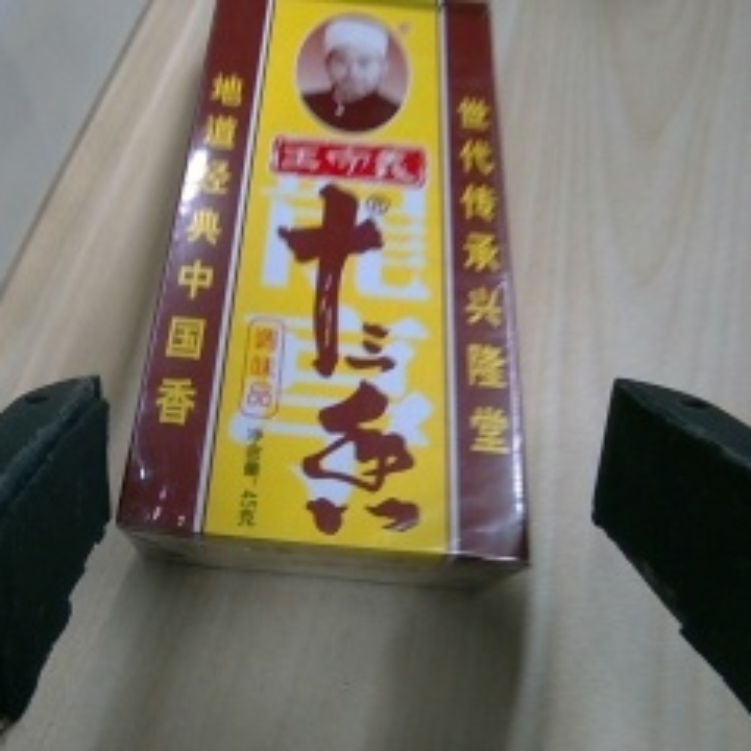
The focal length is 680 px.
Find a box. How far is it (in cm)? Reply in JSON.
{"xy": [323, 455], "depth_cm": 10.1}
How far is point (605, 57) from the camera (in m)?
0.177
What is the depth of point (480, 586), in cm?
11.2
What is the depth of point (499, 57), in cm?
17.5
